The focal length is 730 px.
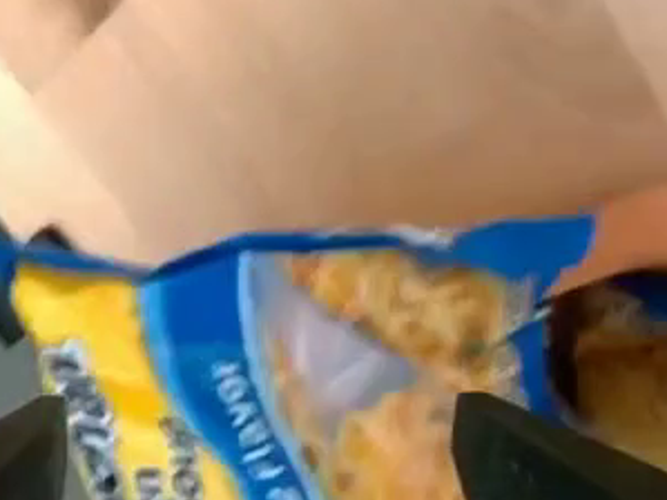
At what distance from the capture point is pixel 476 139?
20.5 centimetres

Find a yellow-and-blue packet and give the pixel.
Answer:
(320,460)

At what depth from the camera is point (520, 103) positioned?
198 mm

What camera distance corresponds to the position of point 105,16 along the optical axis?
0.210m

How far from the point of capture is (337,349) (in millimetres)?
125

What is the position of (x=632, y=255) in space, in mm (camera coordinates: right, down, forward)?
(53, 1, 145)

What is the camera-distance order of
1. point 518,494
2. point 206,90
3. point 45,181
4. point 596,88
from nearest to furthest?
point 518,494 < point 596,88 < point 206,90 < point 45,181

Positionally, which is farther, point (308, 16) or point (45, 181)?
point (45, 181)

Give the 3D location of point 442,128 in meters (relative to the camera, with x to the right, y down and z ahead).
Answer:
(0.027, -0.032, 0.205)

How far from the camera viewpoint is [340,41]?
7.86 inches

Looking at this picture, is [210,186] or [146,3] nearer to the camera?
[146,3]

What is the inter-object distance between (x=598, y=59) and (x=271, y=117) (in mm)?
84

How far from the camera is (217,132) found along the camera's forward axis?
22.0cm

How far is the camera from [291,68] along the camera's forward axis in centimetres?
20.6

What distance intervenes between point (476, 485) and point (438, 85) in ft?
0.403

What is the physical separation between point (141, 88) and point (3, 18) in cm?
5.1

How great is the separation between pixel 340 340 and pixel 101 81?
0.452 feet

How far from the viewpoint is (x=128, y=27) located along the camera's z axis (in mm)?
210
